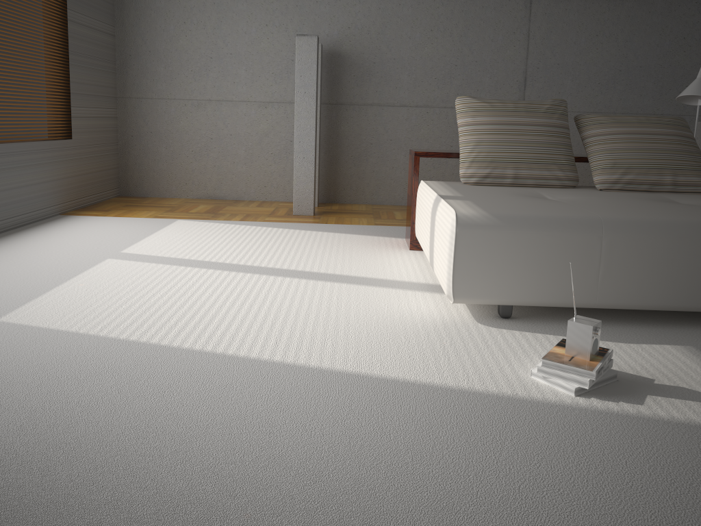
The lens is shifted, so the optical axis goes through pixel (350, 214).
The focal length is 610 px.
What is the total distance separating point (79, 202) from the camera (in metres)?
5.81

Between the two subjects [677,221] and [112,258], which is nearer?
[677,221]

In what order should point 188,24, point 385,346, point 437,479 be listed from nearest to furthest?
point 437,479 < point 385,346 < point 188,24

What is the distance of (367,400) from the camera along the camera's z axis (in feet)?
6.60

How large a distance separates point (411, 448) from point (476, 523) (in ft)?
1.12

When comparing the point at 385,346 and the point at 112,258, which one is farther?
the point at 112,258

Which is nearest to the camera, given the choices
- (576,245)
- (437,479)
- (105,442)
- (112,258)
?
(437,479)

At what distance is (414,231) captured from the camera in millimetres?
4380

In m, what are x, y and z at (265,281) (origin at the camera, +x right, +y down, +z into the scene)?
(-0.48, 0.38, 3.44)

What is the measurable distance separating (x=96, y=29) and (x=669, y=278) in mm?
5612

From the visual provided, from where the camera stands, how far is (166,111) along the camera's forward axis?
6.64 metres

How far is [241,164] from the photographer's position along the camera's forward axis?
22.0 ft

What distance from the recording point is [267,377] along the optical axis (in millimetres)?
2168

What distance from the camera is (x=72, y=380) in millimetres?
2089

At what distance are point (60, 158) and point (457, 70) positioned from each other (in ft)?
13.3

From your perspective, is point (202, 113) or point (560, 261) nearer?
point (560, 261)

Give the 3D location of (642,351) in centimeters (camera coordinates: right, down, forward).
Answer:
(123, 57, 254)

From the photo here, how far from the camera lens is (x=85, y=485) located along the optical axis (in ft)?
4.94

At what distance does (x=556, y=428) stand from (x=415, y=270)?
1.97m

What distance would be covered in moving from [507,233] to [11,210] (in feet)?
12.6

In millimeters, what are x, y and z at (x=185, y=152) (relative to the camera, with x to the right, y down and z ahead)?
(-1832, -688, 6704)

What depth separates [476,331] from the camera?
2.71 metres

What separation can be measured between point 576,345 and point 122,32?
5.95 metres
